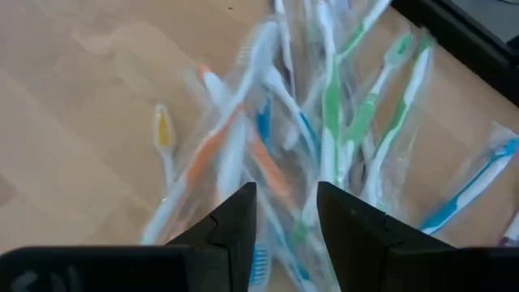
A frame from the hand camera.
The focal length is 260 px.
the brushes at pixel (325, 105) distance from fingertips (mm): 89
